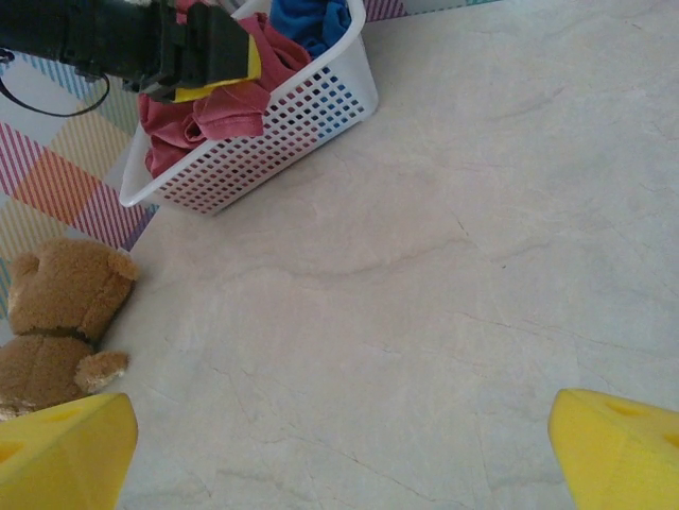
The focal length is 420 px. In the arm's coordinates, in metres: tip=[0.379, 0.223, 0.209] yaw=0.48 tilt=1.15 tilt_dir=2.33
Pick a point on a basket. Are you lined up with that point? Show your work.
Basket: at (331, 95)
Where the gripper would land if lowered straight down: (528, 490)
Error right in the image ≈ -0.082 m
Error up in the image ≈ 0.337 m
Image right, in the arm's axes = (cos(yaw), sin(yaw)) = (cos(0.48), sin(0.48)) = (0.887, 0.462)
Image up, in the arm's axes = (-sin(yaw), cos(yaw)) = (-0.462, 0.887)
Move = error right · image right + error up · image up = -0.082 · (0.887, 0.462) + 0.337 · (-0.462, 0.887) = (-0.228, 0.261) m
Target = tip + move = (0.379, 0.223) + (-0.228, 0.261) = (0.151, 0.484) m
Distance to move = √((-0.228)² + 0.261²) = 0.347 m
Lined up (within 0.02 m)? 0.347 ≥ 0.02, so no
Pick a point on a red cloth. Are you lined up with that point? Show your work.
Red cloth: at (231, 112)
Where the gripper would land if lowered straight down: (528, 490)
Error right in the image ≈ -0.150 m
Error up in the image ≈ 0.295 m
Image right, in the arm's axes = (cos(yaw), sin(yaw)) = (cos(0.48), sin(0.48)) = (0.887, 0.462)
Image up, in the arm's axes = (-sin(yaw), cos(yaw)) = (-0.462, 0.887)
Move = error right · image right + error up · image up = -0.150 · (0.887, 0.462) + 0.295 · (-0.462, 0.887) = (-0.269, 0.192) m
Target = tip + move = (0.379, 0.223) + (-0.269, 0.192) = (0.110, 0.415) m
Distance to move = √((-0.269)² + 0.192²) = 0.330 m
Lined up (within 0.02 m)? 0.330 ≥ 0.02, so no
